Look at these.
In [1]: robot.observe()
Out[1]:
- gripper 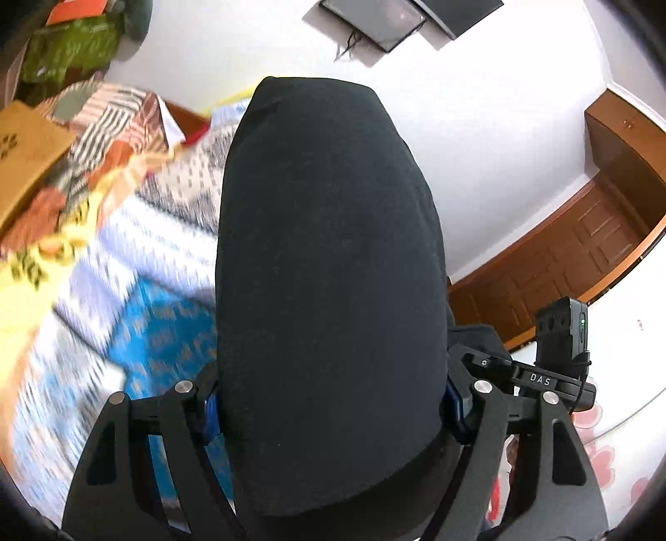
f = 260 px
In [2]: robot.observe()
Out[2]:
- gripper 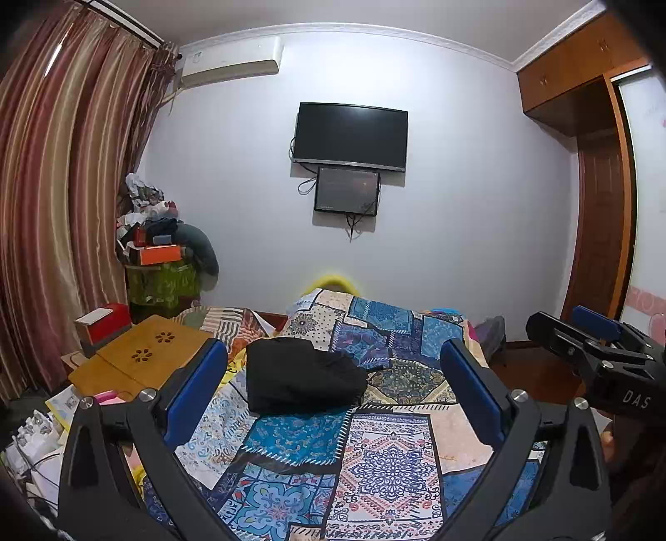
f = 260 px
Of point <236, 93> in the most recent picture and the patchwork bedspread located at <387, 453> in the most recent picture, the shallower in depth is the patchwork bedspread located at <387, 453> in the most recent picture.
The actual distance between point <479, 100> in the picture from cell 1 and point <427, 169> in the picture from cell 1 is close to 556 mm.
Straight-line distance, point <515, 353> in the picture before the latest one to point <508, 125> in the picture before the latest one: 1323 mm.
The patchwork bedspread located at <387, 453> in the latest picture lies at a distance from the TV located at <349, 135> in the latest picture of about 1608 mm.
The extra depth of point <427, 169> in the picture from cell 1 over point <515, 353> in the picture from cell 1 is 307 mm.
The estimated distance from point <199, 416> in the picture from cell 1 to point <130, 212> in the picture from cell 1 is 379 mm.
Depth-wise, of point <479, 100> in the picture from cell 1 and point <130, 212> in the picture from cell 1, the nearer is point <130, 212> in the picture from cell 1.
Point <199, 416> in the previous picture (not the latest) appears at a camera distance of 63 mm.
